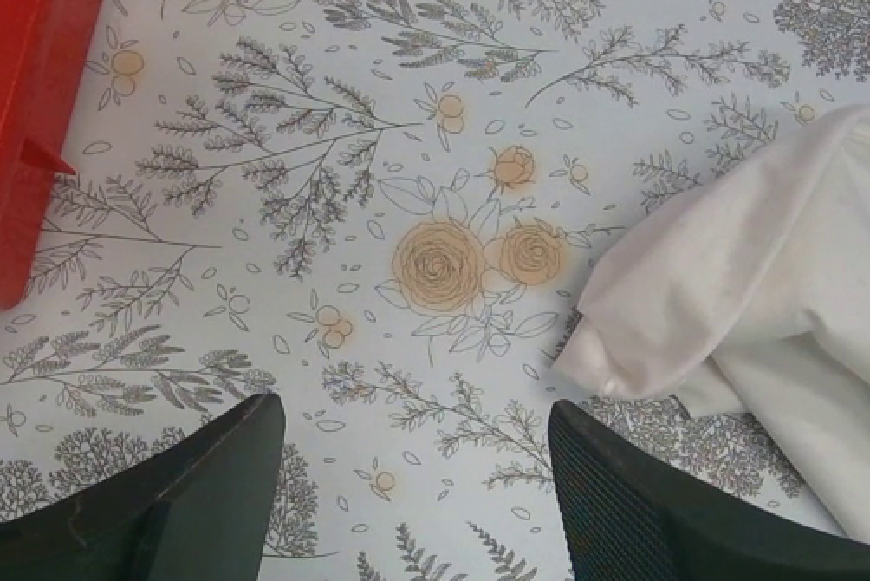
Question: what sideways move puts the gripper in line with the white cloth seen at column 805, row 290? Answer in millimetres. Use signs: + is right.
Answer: +138

